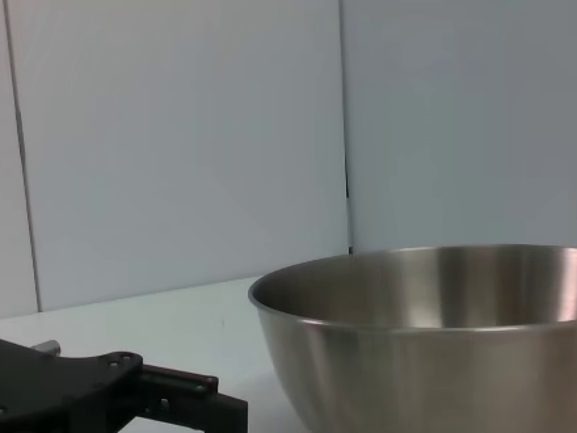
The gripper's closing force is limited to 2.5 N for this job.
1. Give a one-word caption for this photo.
Bowl
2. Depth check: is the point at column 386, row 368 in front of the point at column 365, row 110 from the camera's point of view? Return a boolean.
True
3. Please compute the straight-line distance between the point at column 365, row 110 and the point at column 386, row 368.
Around 64.3 centimeters.
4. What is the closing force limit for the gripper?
2.5 N
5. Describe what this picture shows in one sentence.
A shiny metal bowl sits on a white surface in front of pale panels, with part of a black gripper at the lower left.
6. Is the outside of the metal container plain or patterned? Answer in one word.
Plain
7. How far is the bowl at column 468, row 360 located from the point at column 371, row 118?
Around 64.4 centimeters.
